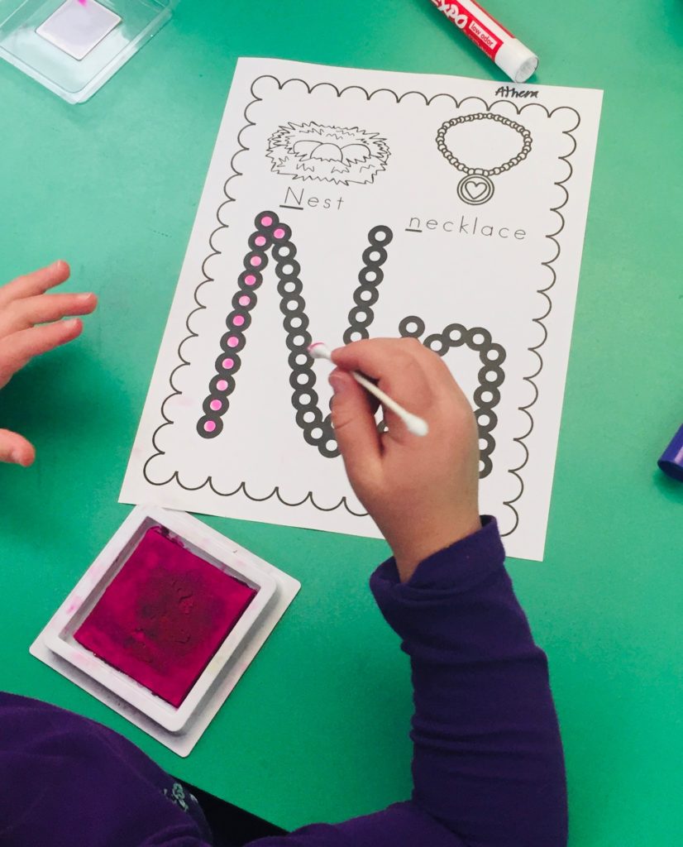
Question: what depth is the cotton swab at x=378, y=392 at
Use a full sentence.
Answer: The z-distance from the camera to the cotton swab at x=378, y=392 is 59.1 centimeters.

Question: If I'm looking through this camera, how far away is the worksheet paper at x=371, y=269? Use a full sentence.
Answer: The distance between the lens and the worksheet paper at x=371, y=269 is 74.8 centimeters.

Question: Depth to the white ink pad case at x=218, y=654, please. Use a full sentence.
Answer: From the look of it, the white ink pad case at x=218, y=654 is 68.9 centimeters from the camera.

